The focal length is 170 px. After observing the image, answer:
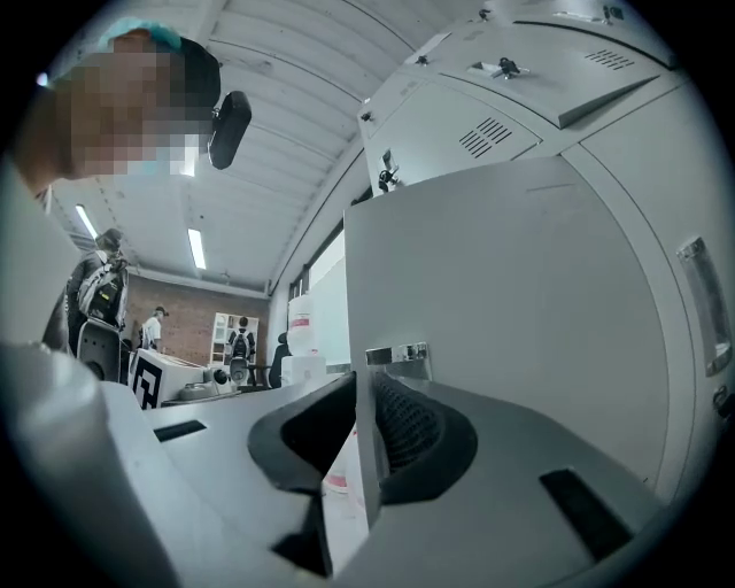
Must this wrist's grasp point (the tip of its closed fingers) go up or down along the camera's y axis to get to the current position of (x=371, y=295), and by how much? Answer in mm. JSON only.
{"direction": "up", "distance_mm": 50}

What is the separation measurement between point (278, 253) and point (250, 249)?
43.3cm

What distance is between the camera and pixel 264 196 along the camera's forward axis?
63.25 inches

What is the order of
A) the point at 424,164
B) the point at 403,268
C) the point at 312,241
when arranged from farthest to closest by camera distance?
1. the point at 312,241
2. the point at 424,164
3. the point at 403,268

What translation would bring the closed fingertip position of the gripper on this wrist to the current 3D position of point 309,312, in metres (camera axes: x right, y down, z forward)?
(-0.476, 0.119, 1.287)

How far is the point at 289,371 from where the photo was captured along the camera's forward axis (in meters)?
1.146

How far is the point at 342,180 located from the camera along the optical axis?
1633mm

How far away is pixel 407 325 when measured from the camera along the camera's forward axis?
4.68 inches

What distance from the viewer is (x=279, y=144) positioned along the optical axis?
1137 millimetres

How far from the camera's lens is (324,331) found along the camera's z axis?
208.7 centimetres

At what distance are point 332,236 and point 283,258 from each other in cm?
98.9

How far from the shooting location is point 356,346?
0.124m

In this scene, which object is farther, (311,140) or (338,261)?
(338,261)

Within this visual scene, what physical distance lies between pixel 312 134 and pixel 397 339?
1.765 meters

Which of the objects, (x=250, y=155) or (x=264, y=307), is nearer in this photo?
(x=250, y=155)

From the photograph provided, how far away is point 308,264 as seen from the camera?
2906 mm

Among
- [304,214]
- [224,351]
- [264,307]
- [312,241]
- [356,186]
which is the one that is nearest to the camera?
[356,186]

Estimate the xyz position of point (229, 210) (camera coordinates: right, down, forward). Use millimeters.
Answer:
(-1647, -968, 1634)

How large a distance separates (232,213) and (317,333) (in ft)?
5.879

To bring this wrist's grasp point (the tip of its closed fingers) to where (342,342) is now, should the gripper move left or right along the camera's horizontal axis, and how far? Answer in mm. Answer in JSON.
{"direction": "left", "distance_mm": 249}

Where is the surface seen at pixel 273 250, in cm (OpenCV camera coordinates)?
(-146.4, -64.4, 248.6)

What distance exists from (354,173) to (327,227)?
0.838m

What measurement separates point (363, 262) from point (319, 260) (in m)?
2.634

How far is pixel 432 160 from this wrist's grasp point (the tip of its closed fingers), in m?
0.332

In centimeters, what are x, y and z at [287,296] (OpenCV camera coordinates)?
(-176.5, 10.3, 363.4)

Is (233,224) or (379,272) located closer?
(379,272)

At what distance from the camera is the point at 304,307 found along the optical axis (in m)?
1.397
